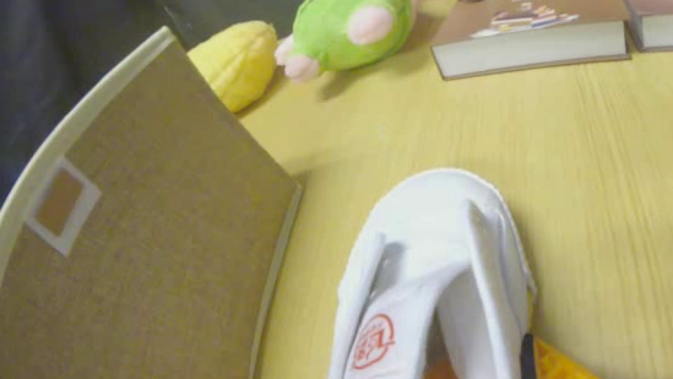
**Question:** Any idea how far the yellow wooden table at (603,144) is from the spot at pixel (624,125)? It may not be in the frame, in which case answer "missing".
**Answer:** 0.025 metres

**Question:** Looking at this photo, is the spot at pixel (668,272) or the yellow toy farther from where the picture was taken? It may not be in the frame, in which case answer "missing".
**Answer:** the yellow toy

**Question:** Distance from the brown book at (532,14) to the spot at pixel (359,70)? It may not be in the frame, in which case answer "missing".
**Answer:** 0.213 metres

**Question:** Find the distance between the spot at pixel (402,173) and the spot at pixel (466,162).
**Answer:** 0.047 metres

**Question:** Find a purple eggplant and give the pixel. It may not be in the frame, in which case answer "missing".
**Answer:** missing

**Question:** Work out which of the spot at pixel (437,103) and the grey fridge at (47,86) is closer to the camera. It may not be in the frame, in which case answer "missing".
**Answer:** missing

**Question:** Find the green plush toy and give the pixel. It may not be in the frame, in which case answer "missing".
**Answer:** (358,17)

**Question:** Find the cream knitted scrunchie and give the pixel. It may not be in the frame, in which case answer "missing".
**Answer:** missing

